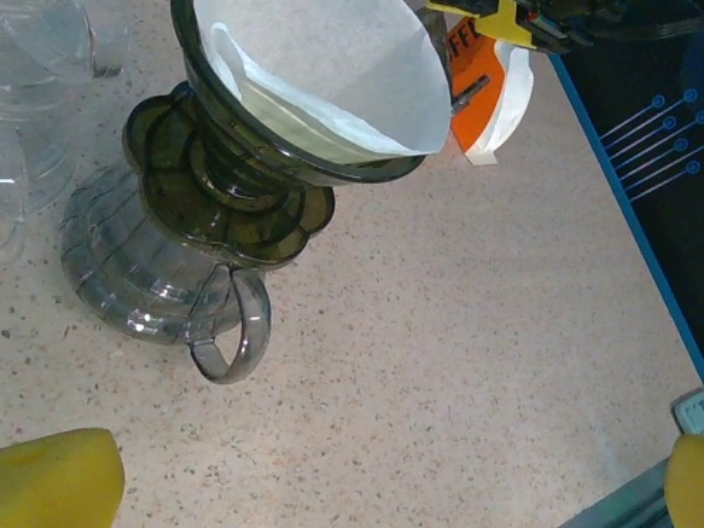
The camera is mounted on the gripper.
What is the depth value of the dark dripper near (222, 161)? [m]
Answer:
0.217 m
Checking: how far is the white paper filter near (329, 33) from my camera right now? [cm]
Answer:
22.7 cm
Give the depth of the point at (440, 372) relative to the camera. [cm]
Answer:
41.2 cm
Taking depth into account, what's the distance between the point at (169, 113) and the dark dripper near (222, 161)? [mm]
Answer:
48 mm
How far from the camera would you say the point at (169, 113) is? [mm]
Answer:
245 mm
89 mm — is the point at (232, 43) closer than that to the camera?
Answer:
No
